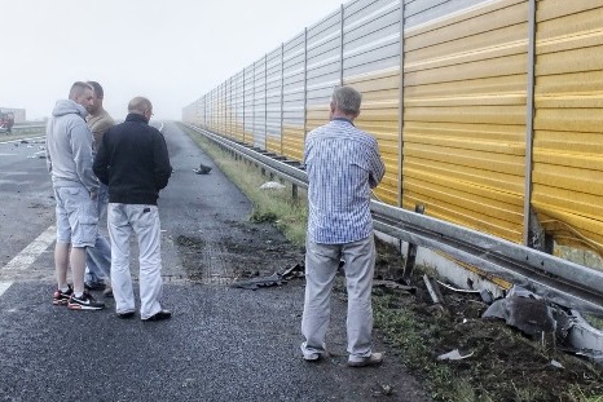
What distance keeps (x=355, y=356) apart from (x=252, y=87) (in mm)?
18391

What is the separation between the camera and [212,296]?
7475mm

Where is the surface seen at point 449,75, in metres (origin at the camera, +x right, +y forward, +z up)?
(1.40, 7.67, 1.19)

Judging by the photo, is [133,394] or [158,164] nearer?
[133,394]

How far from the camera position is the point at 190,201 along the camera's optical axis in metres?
15.8

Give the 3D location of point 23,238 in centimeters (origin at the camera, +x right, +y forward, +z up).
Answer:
(-384, 1071, -52)

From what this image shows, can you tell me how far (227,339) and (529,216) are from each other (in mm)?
2463

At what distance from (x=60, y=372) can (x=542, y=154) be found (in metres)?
3.73

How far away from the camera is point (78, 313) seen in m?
6.76

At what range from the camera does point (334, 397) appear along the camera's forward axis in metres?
4.81

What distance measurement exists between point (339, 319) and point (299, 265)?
6.86 feet

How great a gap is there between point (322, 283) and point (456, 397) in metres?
1.36

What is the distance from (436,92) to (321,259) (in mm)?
2910

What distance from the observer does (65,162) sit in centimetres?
716

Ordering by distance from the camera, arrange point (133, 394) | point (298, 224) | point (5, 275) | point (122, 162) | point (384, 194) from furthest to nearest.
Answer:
point (298, 224) > point (384, 194) > point (5, 275) > point (122, 162) > point (133, 394)

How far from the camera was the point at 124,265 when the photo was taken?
6.83m

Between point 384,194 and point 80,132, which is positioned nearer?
point 80,132

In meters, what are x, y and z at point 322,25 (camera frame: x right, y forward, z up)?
(0.35, 13.47, 2.97)

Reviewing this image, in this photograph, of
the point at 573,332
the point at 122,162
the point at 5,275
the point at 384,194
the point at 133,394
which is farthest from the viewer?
the point at 384,194

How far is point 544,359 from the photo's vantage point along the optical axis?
545 cm

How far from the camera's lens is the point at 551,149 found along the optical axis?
19.0 feet

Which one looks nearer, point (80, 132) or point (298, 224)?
point (80, 132)

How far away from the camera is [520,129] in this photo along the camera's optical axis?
247 inches
